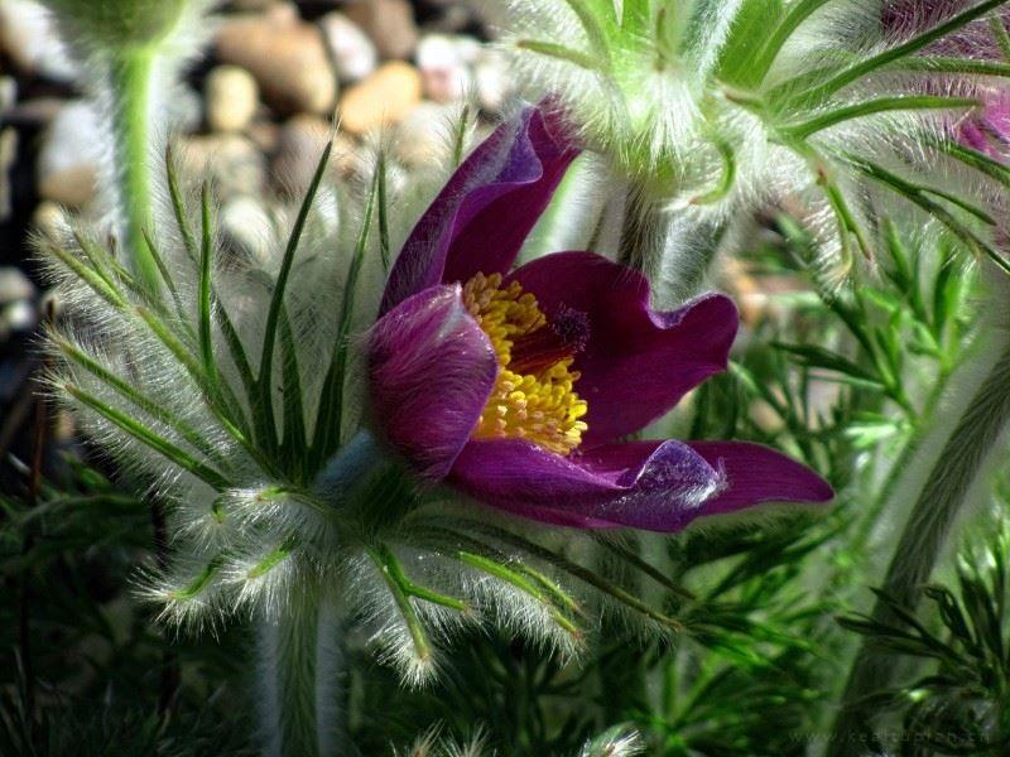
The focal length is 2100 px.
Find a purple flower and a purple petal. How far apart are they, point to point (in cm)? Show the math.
Purple flower: pixel (549, 362), depth ≈ 22.9 cm
Purple petal: pixel (590, 482), depth ≈ 20.5 cm
Difference across the image ≈ 1.2 cm
Depth difference = 22.9 - 20.5 = 2.4 cm
Total distance = sqrt(difference across the image^2 + depth difference^2) = sqrt(1.2^2 + 2.4^2) = 2.7 cm
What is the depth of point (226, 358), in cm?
21.8
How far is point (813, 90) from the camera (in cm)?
21.0
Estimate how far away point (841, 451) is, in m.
0.30
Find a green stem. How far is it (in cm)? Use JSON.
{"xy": [135, 154], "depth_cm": 25.2}
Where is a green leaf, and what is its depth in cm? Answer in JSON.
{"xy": [279, 303], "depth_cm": 21.0}
